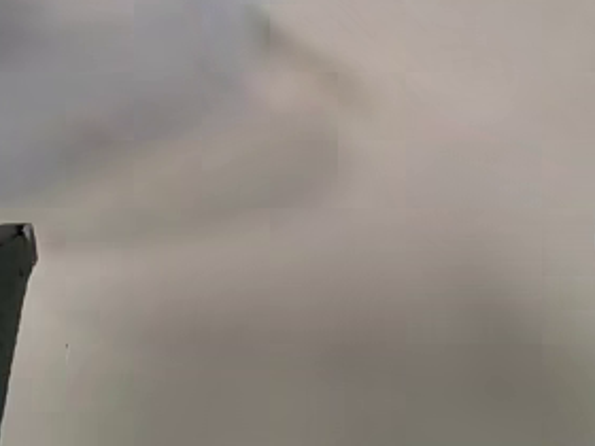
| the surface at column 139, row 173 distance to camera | 238 millimetres. |
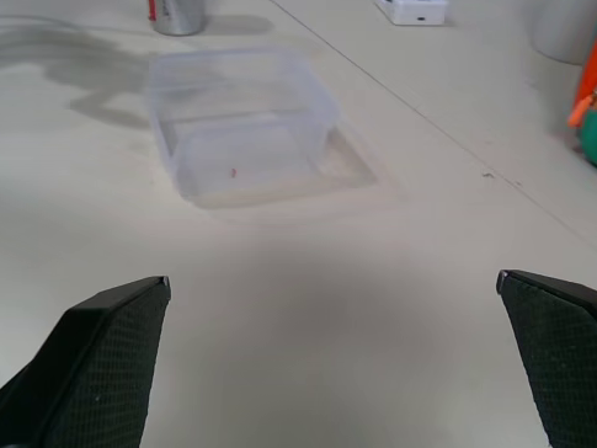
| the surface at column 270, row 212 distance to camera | 297 millimetres. |
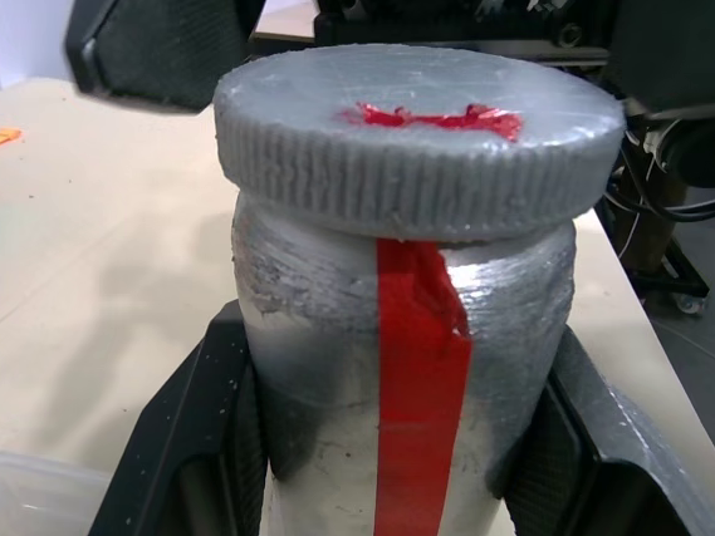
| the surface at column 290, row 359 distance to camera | 61 millimetres. |
